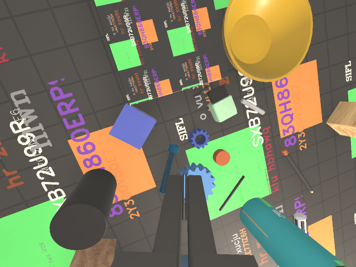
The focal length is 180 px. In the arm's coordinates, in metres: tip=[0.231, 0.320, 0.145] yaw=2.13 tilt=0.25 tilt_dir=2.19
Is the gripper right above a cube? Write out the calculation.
Cube: pixel (133, 126)
Going straight down, the gripper lands at: (160, 143)
Gap right in the image ~ -0.034 m
Gap up in the image ~ 0.031 m
Image right, in the arm's axes = (cos(yaw), sin(yaw)) = (cos(2.13), sin(2.13)) = (-0.531, 0.848)
Image up, in the arm's axes = (-sin(yaw), cos(yaw)) = (-0.848, -0.531)
Move = gap right * image right + gap up * image up = -0.034 * (-0.531, 0.848) + 0.031 * (-0.848, -0.531) = (-0.008, -0.045) m
Target = tip + move = (0.231, 0.320) + (-0.008, -0.045) = (0.223, 0.275) m
Distance to move = sqrt((-0.008)**2 + (-0.045)**2) = 0.046 m
Lined up (within 0.02 m)? 0.046 >= 0.02, so no
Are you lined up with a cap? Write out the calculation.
Cap: pixel (221, 157)
Going straight down, the gripper lands at: (160, 143)
Gap right in the image ~ 0.086 m
Gap up in the image ~ -0.023 m
Image right, in the arm's axes = (cos(yaw), sin(yaw)) = (cos(2.13), sin(2.13)) = (-0.531, 0.848)
Image up, in the arm's axes = (-sin(yaw), cos(yaw)) = (-0.848, -0.531)
Move = gap right * image right + gap up * image up = 0.086 * (-0.531, 0.848) + (-0.023) * (-0.848, -0.531) = (-0.026, 0.085) m
Target = tip + move = (0.231, 0.320) + (-0.026, 0.085) = (0.205, 0.405) m
Distance to move = sqrt((-0.026)**2 + 0.085**2) = 0.089 m
Lined up (within 0.02 m)? 0.089 >= 0.02, so no
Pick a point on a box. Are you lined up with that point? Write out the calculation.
Box: pixel (162, 45)
Going straight down, the gripper lands at: (160, 143)
Gap right in the image ~ -0.002 m
Gap up in the image ~ 0.111 m
Image right, in the arm's axes = (cos(yaw), sin(yaw)) = (cos(2.13), sin(2.13)) = (-0.531, 0.848)
Image up, in the arm's axes = (-sin(yaw), cos(yaw)) = (-0.848, -0.531)
Move = gap right * image right + gap up * image up = -0.002 * (-0.531, 0.848) + 0.111 * (-0.848, -0.531) = (-0.093, -0.061) m
Target = tip + move = (0.231, 0.320) + (-0.093, -0.061) = (0.138, 0.259) m
Distance to move = sqrt((-0.093)**2 + (-0.061)**2) = 0.111 m
Lined up (within 0.02 m)? 0.111 >= 0.02, so no
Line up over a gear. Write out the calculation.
Gear: pixel (202, 140)
Going straight down, the gripper lands at: (160, 143)
Gap right in the image ~ 0.058 m
Gap up in the image ~ 0.002 m
Image right, in the arm's axes = (cos(yaw), sin(yaw)) = (cos(2.13), sin(2.13)) = (-0.531, 0.848)
Image up, in the arm's axes = (-sin(yaw), cos(yaw)) = (-0.848, -0.531)
Move = gap right * image right + gap up * image up = 0.058 * (-0.531, 0.848) + 0.002 * (-0.848, -0.531) = (-0.032, 0.048) m
Target = tip + move = (0.231, 0.320) + (-0.032, 0.048) = (0.199, 0.368) m
Distance to move = sqrt((-0.032)**2 + 0.048**2) = 0.058 m
Lined up before moving (within 0.02 m)? 0.058 >= 0.02, so no
